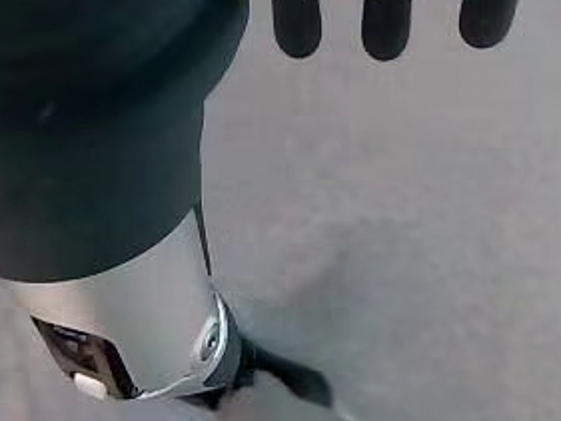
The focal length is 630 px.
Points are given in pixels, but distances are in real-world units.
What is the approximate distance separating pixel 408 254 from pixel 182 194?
48.5 centimetres

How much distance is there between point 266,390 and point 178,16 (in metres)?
0.34

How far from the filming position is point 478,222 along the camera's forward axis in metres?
0.58

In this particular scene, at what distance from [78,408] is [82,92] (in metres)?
0.55

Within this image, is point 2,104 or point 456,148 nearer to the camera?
point 2,104

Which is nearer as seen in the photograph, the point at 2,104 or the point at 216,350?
the point at 2,104

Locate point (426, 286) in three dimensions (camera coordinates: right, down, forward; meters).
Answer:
(0.136, 0.070, 0.577)

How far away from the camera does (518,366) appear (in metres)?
0.56

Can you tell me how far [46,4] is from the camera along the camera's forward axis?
2.85 inches

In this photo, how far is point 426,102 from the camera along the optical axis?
601 mm

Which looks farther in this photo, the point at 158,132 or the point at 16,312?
the point at 16,312

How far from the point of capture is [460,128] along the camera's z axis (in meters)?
0.59

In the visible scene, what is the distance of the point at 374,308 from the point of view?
57.7 centimetres

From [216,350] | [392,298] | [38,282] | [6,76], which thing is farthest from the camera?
[392,298]

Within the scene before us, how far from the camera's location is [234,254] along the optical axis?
593mm

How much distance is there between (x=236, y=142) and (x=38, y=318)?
473 millimetres

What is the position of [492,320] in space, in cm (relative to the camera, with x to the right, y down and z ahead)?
(19.5, 10.0, 56.9)

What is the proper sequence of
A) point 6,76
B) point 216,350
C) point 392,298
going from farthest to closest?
point 392,298
point 216,350
point 6,76

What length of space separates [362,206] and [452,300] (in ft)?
0.39

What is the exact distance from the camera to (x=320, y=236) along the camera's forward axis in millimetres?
590

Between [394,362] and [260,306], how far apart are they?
0.431 ft

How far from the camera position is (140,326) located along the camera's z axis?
15.0 cm

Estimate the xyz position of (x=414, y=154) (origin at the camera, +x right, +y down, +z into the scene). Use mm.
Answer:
(130, -54, 595)
